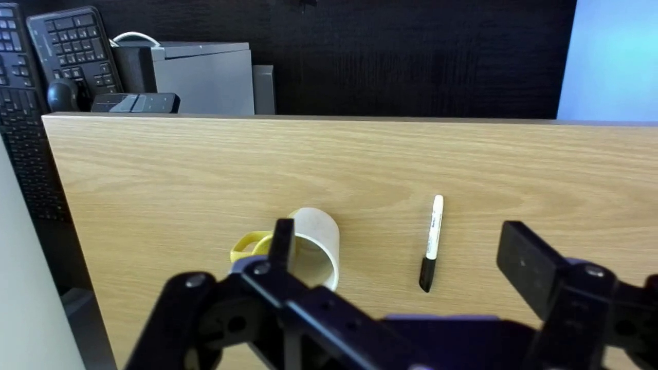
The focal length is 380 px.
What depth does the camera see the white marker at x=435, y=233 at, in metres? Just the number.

0.471

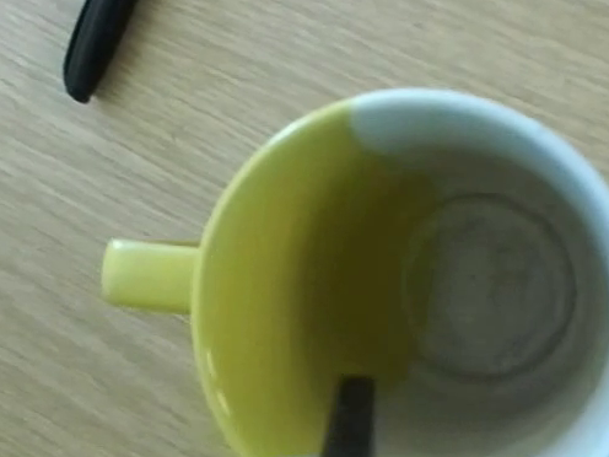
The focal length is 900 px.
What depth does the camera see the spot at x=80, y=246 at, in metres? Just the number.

0.336

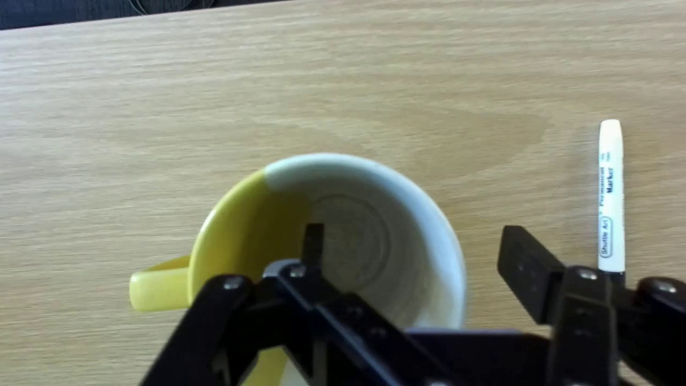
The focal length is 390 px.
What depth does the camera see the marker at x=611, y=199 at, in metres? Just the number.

0.222

